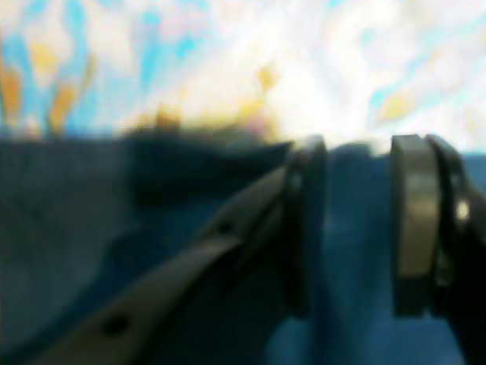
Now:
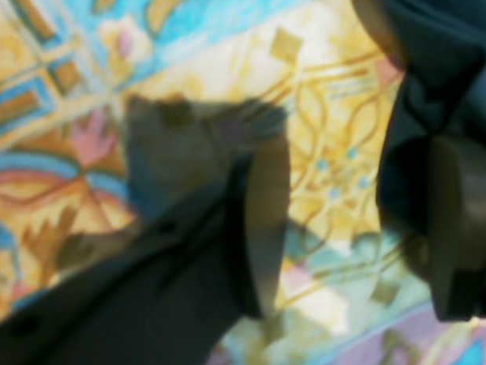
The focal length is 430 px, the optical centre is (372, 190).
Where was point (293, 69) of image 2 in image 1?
out of view
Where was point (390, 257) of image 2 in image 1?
out of view
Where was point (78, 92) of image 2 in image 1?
out of view
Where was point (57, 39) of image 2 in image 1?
out of view
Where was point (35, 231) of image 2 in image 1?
out of view
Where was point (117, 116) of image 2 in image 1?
out of view
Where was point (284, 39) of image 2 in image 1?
out of view
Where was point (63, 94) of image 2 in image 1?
out of view
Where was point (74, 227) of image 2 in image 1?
out of view
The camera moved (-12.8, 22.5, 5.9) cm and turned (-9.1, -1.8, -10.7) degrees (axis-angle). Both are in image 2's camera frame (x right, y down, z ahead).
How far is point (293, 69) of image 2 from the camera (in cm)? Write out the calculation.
In image 1: out of view, so can't triangulate
Depth by eye ≈ 11.0 cm
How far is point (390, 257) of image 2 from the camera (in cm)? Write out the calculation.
In image 1: out of view, so can't triangulate
Depth by eye ≈ 12.5 cm
